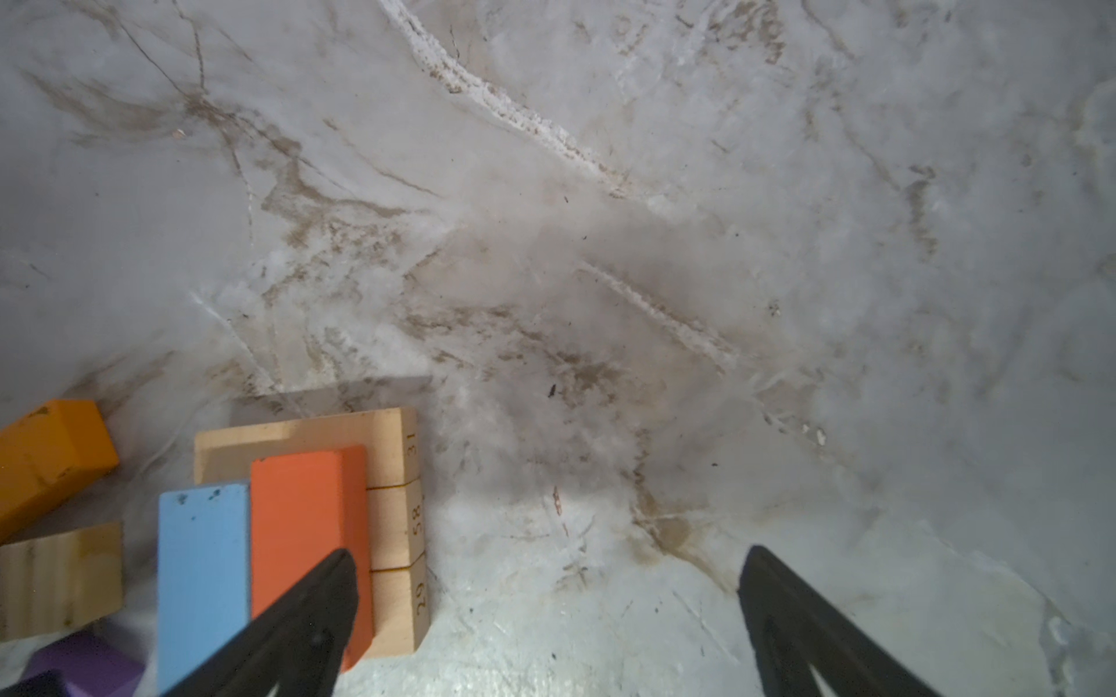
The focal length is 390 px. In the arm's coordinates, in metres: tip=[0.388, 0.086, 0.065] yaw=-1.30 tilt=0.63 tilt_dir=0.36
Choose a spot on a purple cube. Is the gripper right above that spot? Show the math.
Purple cube: pixel (99, 671)
Going straight down, the gripper lands at: (554, 515)
Offset right in the picture ≈ -0.157 m
Offset up in the picture ≈ -0.047 m
Picture right, in the arm's axes = (cos(yaw), sin(yaw)) = (cos(-1.30), sin(-1.30)) = (0.267, -0.964)
Picture up, in the arm's axes = (-sin(yaw), cos(yaw)) = (0.964, 0.267)
Move = offset right * picture right + offset up * picture up = -0.157 * (0.267, -0.964) + (-0.047) * (0.964, 0.267) = (-0.087, 0.139) m
Target = tip + move = (0.388, 0.086) + (-0.087, 0.139) = (0.301, 0.225) m
Length of the move = sqrt((-0.087)^2 + 0.139^2) = 0.164 m
Lined up (within 0.02 m)? 0.164 >= 0.02, so no
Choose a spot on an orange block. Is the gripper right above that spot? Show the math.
Orange block: pixel (308, 487)
Going straight down, the gripper lands at: (554, 515)
Offset right in the picture ≈ -0.074 m
Offset up in the picture ≈ 0.014 m
Picture right, in the arm's axes = (cos(yaw), sin(yaw)) = (cos(-1.30), sin(-1.30)) = (0.267, -0.964)
Picture up, in the arm's axes = (-sin(yaw), cos(yaw)) = (0.964, 0.267)
Move = offset right * picture right + offset up * picture up = -0.074 * (0.267, -0.964) + 0.014 * (0.964, 0.267) = (-0.006, 0.075) m
Target = tip + move = (0.388, 0.086) + (-0.006, 0.075) = (0.382, 0.161) m
Length of the move = sqrt((-0.006)^2 + 0.075^2) = 0.075 m
Lined up (within 0.02 m)? 0.075 >= 0.02, so no
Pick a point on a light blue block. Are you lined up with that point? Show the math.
Light blue block: pixel (203, 516)
Going straight down, the gripper lands at: (554, 515)
Offset right in the picture ≈ -0.107 m
Offset up in the picture ≈ 0.006 m
Picture right, in the arm's axes = (cos(yaw), sin(yaw)) = (cos(-1.30), sin(-1.30)) = (0.267, -0.964)
Picture up, in the arm's axes = (-sin(yaw), cos(yaw)) = (0.964, 0.267)
Move = offset right * picture right + offset up * picture up = -0.107 * (0.267, -0.964) + 0.006 * (0.964, 0.267) = (-0.023, 0.105) m
Target = tip + move = (0.388, 0.086) + (-0.023, 0.105) = (0.365, 0.191) m
Length of the move = sqrt((-0.023)^2 + 0.105^2) = 0.107 m
Lined up (within 0.02 m)? 0.107 >= 0.02, so no
